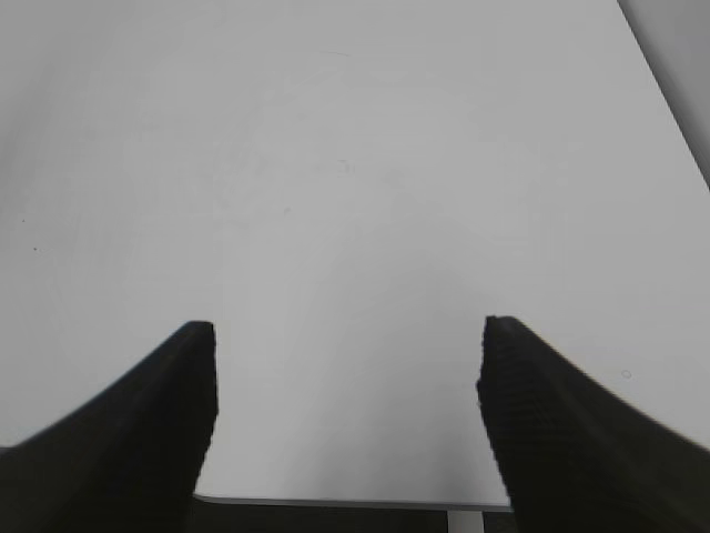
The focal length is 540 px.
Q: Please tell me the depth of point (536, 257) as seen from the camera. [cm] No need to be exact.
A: 41 centimeters
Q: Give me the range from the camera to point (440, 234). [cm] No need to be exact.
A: 43 centimeters
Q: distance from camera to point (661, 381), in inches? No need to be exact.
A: 14 inches
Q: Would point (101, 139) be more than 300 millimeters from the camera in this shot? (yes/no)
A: Yes
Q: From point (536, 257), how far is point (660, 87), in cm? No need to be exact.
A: 27 centimeters
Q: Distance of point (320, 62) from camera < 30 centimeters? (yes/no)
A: No
